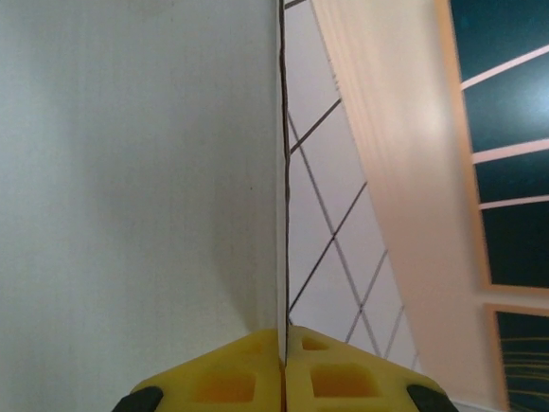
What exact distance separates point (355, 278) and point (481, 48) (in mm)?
239

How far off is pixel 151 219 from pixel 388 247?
13.38 inches

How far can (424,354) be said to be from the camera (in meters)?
0.549

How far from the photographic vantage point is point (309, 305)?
1.050 feet

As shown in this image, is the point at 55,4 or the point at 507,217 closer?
the point at 55,4

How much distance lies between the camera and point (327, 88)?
14.18 inches

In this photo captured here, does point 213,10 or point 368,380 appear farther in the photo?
point 213,10

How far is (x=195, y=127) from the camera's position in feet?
0.739

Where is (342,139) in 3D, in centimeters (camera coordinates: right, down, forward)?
(6.9, -6.7, 38.1)

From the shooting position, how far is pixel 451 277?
445 mm

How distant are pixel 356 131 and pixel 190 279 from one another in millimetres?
255

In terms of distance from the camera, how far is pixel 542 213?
350mm

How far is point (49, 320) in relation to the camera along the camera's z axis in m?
0.157

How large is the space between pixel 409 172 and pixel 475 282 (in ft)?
0.524

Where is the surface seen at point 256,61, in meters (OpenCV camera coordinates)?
(-0.013, -0.105, 0.270)

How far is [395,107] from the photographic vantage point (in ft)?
1.181

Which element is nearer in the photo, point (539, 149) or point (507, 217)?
point (539, 149)

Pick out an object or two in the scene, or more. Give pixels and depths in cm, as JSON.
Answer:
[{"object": "white panel", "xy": [114, 168], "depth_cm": 18.3}]
